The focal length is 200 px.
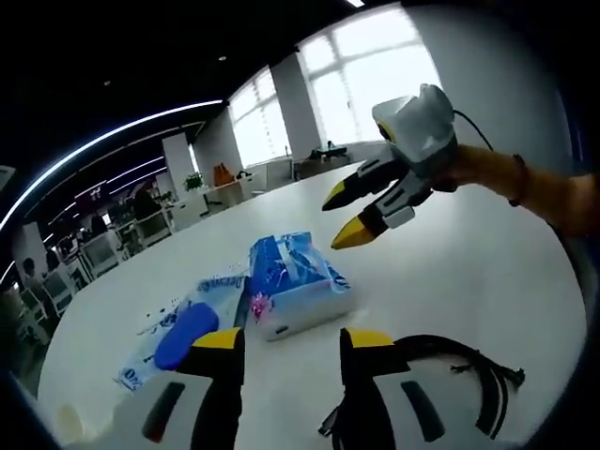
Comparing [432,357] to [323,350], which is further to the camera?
[323,350]

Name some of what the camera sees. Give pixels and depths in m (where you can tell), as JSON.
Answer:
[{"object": "blue disc", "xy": [184, 322], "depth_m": 0.205}, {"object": "blue tissue pack", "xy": [295, 284], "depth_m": 0.177}, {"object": "coiled black cable", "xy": [491, 396]}, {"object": "white paper cup", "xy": [66, 420]}, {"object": "round white table", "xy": [469, 272]}]

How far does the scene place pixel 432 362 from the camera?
0.355 ft

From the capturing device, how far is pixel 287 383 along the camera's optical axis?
0.423ft

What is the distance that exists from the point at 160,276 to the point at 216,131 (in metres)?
5.318

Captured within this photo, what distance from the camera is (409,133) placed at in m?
0.145

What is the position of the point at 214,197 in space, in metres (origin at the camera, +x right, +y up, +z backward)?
(-1.575, 0.529, -3.437)

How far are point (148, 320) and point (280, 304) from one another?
25.7cm

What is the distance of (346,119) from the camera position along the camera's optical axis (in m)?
2.218

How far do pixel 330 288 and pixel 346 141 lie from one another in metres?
2.514

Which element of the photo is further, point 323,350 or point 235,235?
point 235,235

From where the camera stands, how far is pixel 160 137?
13.511 feet

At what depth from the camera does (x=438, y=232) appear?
29.2 cm

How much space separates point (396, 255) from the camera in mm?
269

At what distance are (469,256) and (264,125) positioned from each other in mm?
3831

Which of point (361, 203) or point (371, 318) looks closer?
point (371, 318)

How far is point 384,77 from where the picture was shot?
5.184 feet

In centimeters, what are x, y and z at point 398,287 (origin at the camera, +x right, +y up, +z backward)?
(11.8, -7.2, -20.8)
